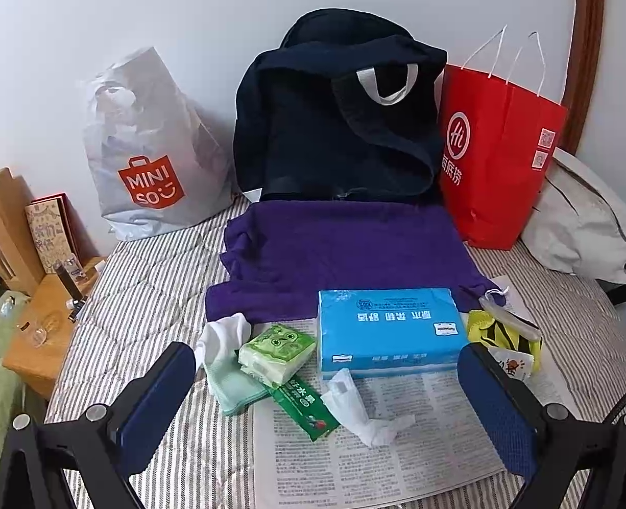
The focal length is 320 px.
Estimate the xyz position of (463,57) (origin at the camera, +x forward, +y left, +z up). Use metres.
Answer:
(0.488, -0.300, 0.400)

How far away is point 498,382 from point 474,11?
67.8cm

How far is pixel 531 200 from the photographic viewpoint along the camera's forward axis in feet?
1.371

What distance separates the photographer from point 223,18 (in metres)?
0.436

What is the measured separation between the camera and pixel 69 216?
0.646m

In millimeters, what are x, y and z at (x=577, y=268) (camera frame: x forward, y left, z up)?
(408, -466, -24)

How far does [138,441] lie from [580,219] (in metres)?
0.587

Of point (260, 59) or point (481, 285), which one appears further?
point (260, 59)

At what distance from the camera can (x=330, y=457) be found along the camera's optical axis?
0.829 ft

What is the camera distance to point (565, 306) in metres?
0.383

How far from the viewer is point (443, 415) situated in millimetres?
279

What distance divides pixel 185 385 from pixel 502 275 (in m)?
0.475

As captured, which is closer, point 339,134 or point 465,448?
point 465,448

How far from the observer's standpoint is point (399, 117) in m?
0.502

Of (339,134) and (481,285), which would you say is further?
(339,134)

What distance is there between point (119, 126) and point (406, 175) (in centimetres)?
46.0

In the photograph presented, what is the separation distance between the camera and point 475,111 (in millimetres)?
410

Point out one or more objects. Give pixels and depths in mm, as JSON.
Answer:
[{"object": "purple towel", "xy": [348, 253], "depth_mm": 470}, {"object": "white sock", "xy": [223, 340], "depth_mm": 310}, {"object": "green tissue packet", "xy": [277, 352], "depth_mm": 293}, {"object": "crumpled white tissue", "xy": [363, 416], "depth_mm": 269}, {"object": "blue tissue pack", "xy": [390, 328], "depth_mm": 302}]
